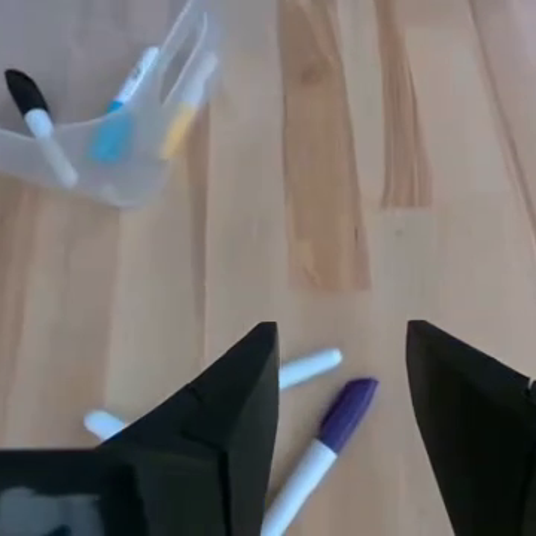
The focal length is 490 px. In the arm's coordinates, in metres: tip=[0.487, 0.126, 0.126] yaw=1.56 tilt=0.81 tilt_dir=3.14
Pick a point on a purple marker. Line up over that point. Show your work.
Purple marker: pixel (350, 404)
Where the gripper would land: (333, 425)
Offset right in the image ≈ 0.009 m
Offset up in the image ≈ 0.009 m
Image right, in the arm's axes = (cos(yaw), sin(yaw)) = (cos(1.56), sin(1.56)) = (0.011, 1.000)
Image up, in the arm's axes = (-sin(yaw), cos(yaw)) = (-1.000, 0.011)
Move = offset right * image right + offset up * image up = 0.009 * (0.011, 1.000) + 0.009 * (-1.000, 0.011) = (-0.009, 0.009) m
Goal = tip + move = (0.487, 0.126) + (-0.009, 0.009) = (0.478, 0.135) m
Distance to move = sqrt((-0.009)^2 + 0.009^2) = 0.013 m
Lined up before the move (within 0.02 m)? 0.013 < 0.02, so yes
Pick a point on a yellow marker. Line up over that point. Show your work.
Yellow marker: pixel (192, 99)
Where the gripper would land: (333, 425)
Offset right in the image ≈ -0.080 m
Offset up in the image ≈ 0.187 m
Image right, in the arm's axes = (cos(yaw), sin(yaw)) = (cos(1.56), sin(1.56)) = (0.011, 1.000)
Image up, in the arm's axes = (-sin(yaw), cos(yaw)) = (-1.000, 0.011)
Move = offset right * image right + offset up * image up = -0.080 * (0.011, 1.000) + 0.187 * (-1.000, 0.011) = (-0.188, -0.078) m
Goal = tip + move = (0.487, 0.126) + (-0.188, -0.078) = (0.299, 0.048) m
Distance to move = sqrt((-0.188)^2 + (-0.078)^2) = 0.204 m
Lined up before the move (within 0.02 m)? 0.204 >= 0.02, so no
